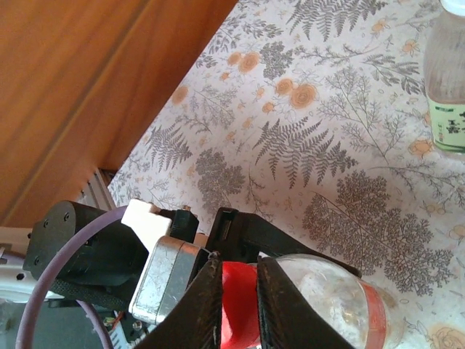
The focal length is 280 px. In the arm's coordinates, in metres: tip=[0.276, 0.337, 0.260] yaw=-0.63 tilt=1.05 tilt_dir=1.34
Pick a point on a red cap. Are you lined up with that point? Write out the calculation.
Red cap: pixel (240, 309)
Going straight down, the gripper lands at: (252, 274)
Error right in the picture ≈ -0.005 m
Error up in the picture ≈ -0.012 m
Picture right, in the arm's axes = (cos(yaw), sin(yaw)) = (cos(-0.63), sin(-0.63)) = (0.808, -0.589)
Picture up, in the arm's axes = (-sin(yaw), cos(yaw)) = (0.589, 0.808)
Move = error right * picture right + error up * picture up = -0.005 * (0.808, -0.589) + (-0.012) * (0.589, 0.808) = (-0.011, -0.007) m
Goal = tip + move = (0.276, 0.337) + (-0.011, -0.007) = (0.265, 0.330) m
Length of the move = sqrt((-0.011)^2 + (-0.007)^2) = 0.013 m
Lined up (within 0.02 m)? 0.013 < 0.02, so yes
